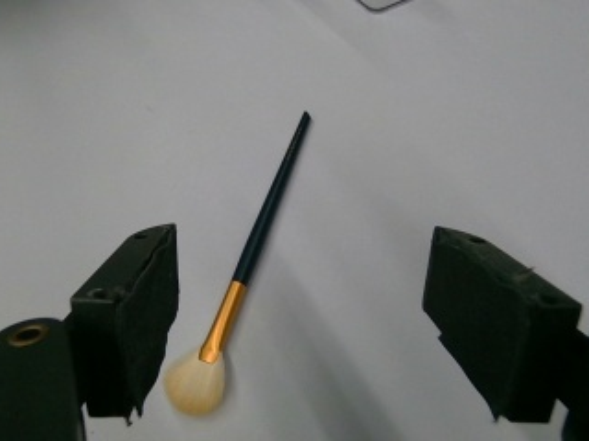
Q: Need depth of the point at (311, 129) from the camera. Round it.
A: 23 cm
Q: Need depth of the point at (586, 256) from the camera. Round it.
A: 18 cm
Q: Need depth of the brush at (260, 248) from the camera. Round it.
A: 19 cm
Q: Need depth of the point at (547, 318) from the camera. Round it.
A: 7 cm
Q: Need depth of the point at (181, 21) from the camera. Round it.
A: 29 cm
Q: Need depth of the point at (496, 30) from the camera. Round it.
A: 26 cm
Q: Estimate the camera's range to the point at (8, 208). Round it.
A: 21 cm
Q: i need the depth for the point at (538, 81)
Round it.
A: 23 cm
